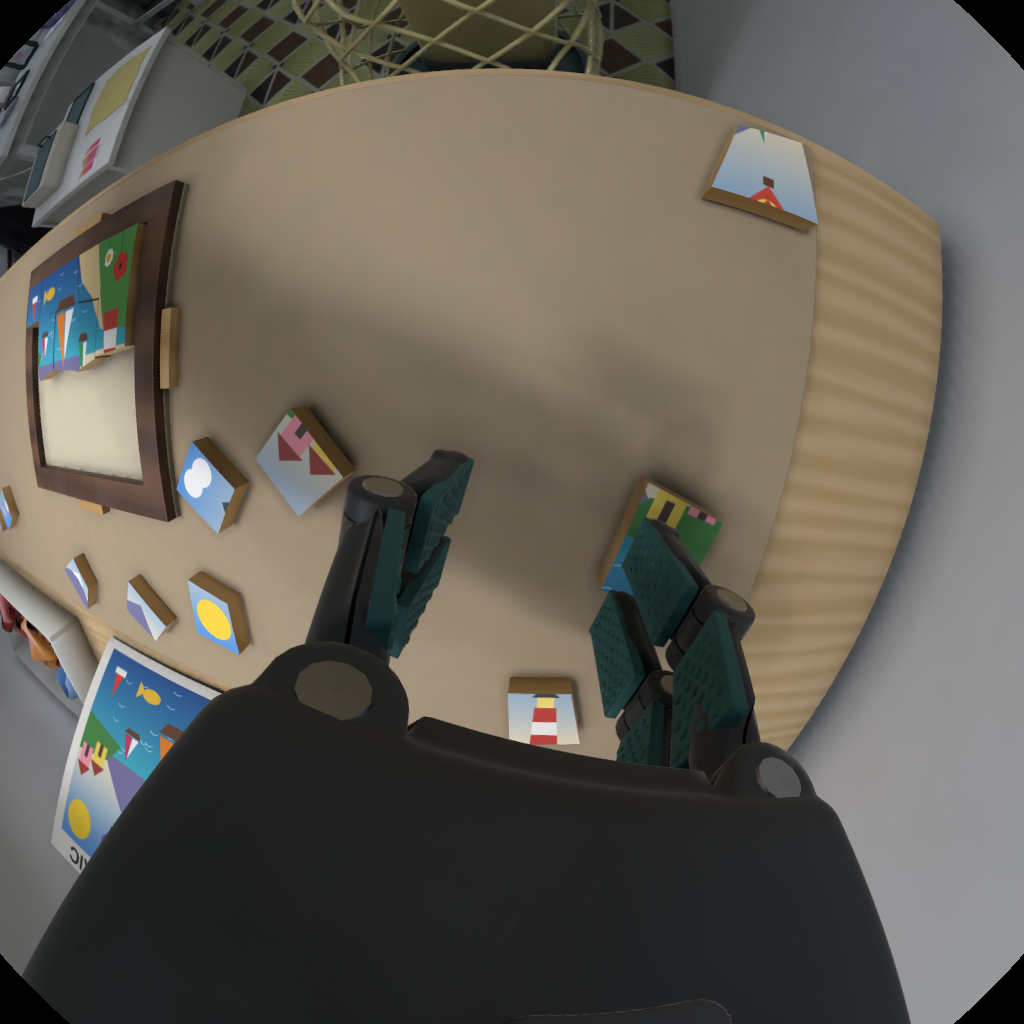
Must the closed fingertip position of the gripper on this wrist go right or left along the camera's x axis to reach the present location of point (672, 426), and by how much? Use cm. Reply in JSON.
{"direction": "right", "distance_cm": 6.7}

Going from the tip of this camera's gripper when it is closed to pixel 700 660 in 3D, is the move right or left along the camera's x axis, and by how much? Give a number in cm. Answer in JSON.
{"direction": "right", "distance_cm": 3.2}

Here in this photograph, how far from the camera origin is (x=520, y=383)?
0.175 metres

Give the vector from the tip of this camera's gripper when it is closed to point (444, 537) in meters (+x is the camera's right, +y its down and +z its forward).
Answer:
(-0.031, -0.011, 0.013)

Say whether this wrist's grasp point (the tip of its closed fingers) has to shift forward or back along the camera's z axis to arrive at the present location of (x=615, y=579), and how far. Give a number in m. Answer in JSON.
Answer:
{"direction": "forward", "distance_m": 0.059}

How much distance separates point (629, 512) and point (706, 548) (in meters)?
0.042

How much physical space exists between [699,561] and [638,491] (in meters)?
0.046

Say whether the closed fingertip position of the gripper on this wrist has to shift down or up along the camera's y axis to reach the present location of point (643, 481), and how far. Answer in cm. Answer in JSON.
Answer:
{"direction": "up", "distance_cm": 3.3}

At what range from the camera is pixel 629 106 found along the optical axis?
0.397 feet

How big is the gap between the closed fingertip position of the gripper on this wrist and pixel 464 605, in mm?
100

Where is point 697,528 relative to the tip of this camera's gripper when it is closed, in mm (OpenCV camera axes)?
(78, -12, 47)

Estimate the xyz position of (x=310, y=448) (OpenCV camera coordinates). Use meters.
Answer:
(-0.096, -0.030, 0.176)

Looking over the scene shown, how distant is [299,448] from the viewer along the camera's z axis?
6.94 inches

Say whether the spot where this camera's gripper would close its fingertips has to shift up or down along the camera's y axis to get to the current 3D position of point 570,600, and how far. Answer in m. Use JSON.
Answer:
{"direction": "down", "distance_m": 0.027}

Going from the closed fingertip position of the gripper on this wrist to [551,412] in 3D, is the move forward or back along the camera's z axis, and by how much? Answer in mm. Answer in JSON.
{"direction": "forward", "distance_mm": 51}

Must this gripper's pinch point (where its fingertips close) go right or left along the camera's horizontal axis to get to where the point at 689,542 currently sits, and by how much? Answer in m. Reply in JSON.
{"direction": "right", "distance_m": 0.075}

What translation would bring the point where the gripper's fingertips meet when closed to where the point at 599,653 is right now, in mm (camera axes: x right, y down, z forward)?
(23, 29, 6)

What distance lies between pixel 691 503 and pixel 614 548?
0.140ft

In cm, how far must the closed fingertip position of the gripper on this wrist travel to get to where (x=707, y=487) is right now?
10.9

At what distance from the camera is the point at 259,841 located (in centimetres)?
1.8
